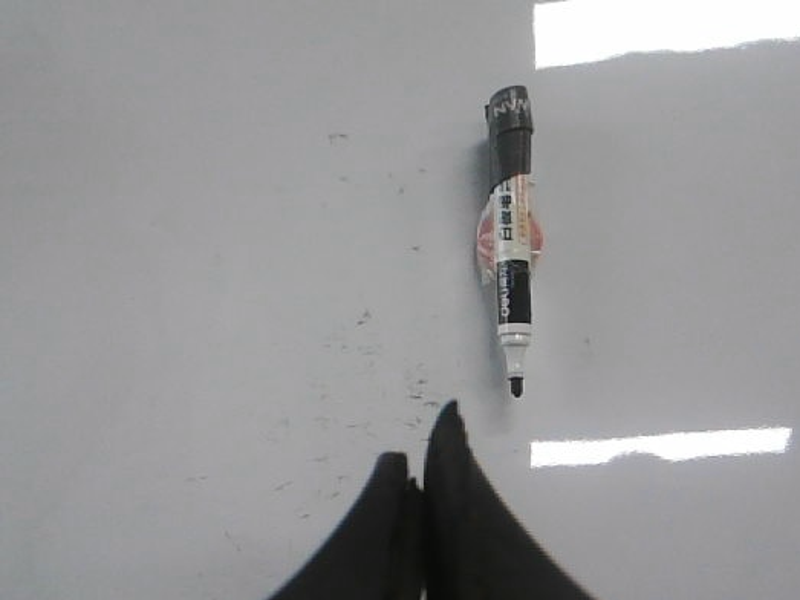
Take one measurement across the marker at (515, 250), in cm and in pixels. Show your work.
Actual span ≈ 13.7 cm
Opposite edges: (507, 88), (522, 392)
Span in pixels = √((522 - 507)² + (392 - 88)²) = 304 px
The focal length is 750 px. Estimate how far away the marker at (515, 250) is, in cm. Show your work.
Depth = focal length × actual span / span in pixels = 750 × 13.7 / 304 = 33.8 cm
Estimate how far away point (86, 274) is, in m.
0.366
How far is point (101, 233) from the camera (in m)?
0.371
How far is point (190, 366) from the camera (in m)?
0.353
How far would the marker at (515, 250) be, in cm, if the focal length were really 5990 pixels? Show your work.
Depth = focal length × actual span / span in pixels = 5990 × 13.7 / 304 = 269.9 cm
